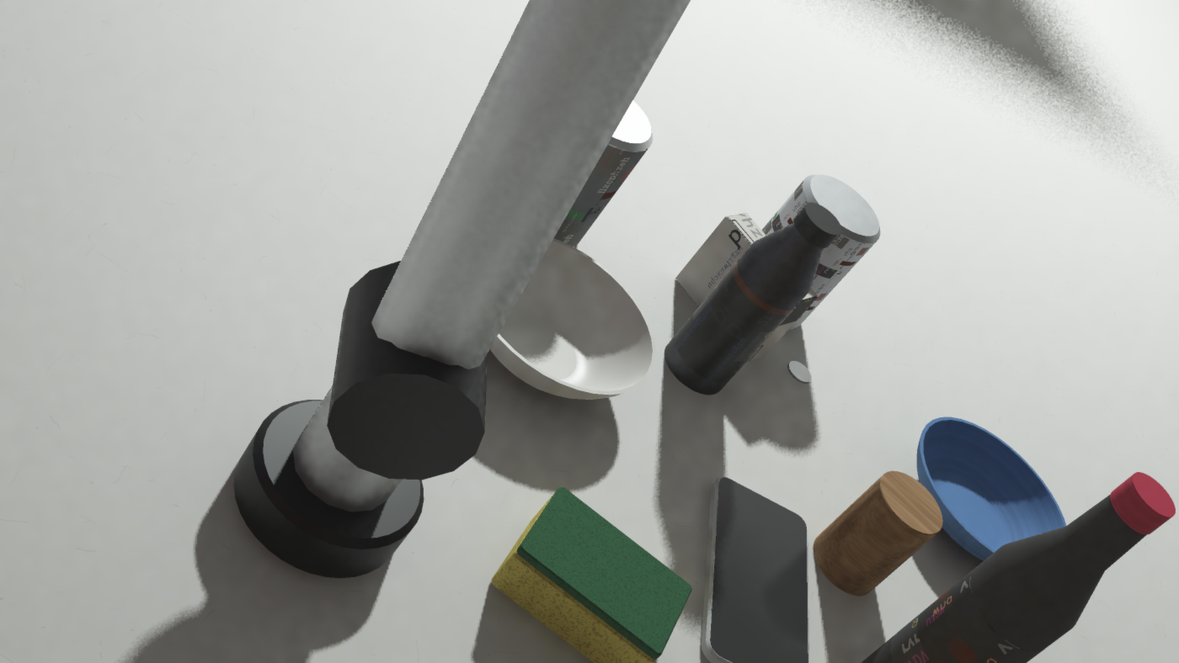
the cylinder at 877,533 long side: 89 mm
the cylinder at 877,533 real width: 50 mm
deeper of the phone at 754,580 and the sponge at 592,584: The phone
